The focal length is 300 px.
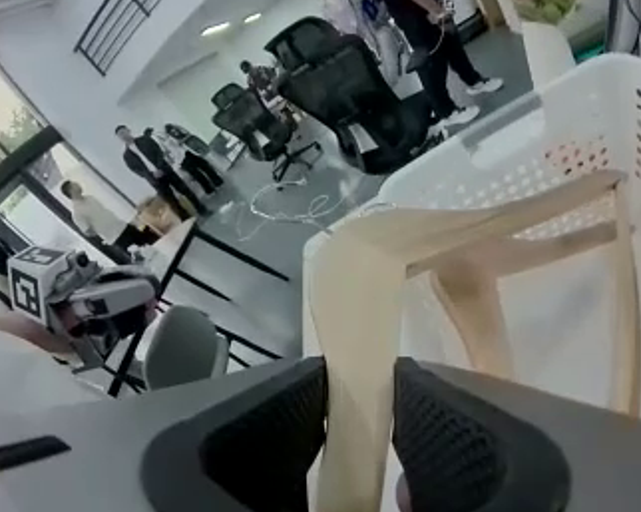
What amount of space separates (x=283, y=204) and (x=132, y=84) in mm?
4086

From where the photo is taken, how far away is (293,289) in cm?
197.6

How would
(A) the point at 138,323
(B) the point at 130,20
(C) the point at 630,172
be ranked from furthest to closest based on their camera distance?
(B) the point at 130,20 > (A) the point at 138,323 > (C) the point at 630,172

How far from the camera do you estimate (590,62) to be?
0.162m

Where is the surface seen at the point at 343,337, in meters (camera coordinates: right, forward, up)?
(0.009, 0.122, -0.033)

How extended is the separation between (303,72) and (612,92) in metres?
1.162

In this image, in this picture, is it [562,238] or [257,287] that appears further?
[257,287]

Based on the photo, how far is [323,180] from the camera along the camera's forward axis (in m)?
2.647

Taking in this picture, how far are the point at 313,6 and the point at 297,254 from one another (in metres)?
4.056

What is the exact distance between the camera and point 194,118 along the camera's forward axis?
4.952 meters

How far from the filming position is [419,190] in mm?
256

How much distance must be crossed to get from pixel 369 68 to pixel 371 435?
4.107 feet

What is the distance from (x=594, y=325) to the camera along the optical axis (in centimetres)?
24.1

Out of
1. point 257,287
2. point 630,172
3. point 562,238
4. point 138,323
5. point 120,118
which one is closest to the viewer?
point 630,172

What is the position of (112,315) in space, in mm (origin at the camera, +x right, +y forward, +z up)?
(-265, 355, -81)

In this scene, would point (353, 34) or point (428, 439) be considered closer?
point (428, 439)

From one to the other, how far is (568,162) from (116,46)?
6098 millimetres

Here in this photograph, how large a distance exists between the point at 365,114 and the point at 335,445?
4.567 ft

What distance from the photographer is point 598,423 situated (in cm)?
5.2

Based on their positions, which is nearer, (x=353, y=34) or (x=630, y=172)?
(x=630, y=172)

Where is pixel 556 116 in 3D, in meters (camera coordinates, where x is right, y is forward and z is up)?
(0.205, 0.197, 0.118)

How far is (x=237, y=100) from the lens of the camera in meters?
2.447

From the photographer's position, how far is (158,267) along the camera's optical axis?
4.914 ft
